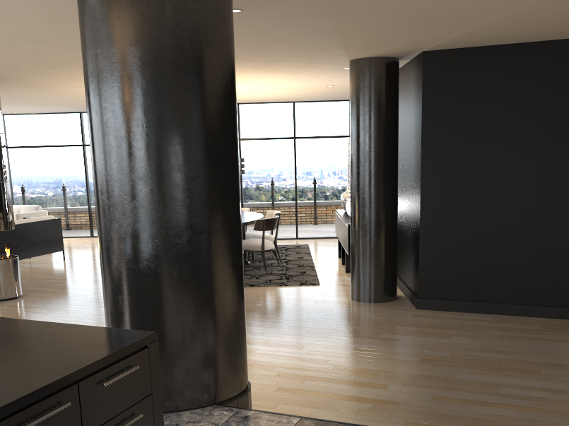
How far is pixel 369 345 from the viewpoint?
18.4 feet

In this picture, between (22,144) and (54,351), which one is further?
(22,144)

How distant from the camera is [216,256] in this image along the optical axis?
147 inches

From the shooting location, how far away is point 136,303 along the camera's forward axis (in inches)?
142

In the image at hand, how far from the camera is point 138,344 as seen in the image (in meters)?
2.30

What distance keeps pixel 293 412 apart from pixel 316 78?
18.4ft

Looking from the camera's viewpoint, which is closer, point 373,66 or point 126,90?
point 126,90

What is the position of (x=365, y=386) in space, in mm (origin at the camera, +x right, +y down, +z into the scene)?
(614, 1308, 4594)

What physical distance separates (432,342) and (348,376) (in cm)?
118

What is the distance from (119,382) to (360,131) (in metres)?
5.33

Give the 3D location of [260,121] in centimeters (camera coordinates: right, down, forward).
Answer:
(-48, -179, 1267)

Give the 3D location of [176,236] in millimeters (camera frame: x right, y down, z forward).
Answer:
(-623, 136, 3604)

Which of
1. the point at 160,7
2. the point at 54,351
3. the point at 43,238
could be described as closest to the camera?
the point at 54,351

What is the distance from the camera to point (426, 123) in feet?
21.9

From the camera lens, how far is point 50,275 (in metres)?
9.57

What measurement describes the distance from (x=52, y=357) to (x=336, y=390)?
2.81 meters

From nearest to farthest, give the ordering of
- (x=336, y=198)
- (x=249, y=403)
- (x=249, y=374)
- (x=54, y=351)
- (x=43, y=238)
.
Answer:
(x=54, y=351) < (x=249, y=403) < (x=249, y=374) < (x=43, y=238) < (x=336, y=198)

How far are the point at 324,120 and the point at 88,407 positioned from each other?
36.1 feet

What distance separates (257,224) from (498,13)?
5.05 m

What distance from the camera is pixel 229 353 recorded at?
3839 mm

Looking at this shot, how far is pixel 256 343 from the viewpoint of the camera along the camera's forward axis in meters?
5.76

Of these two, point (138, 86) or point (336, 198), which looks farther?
point (336, 198)

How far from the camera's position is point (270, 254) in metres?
10.9
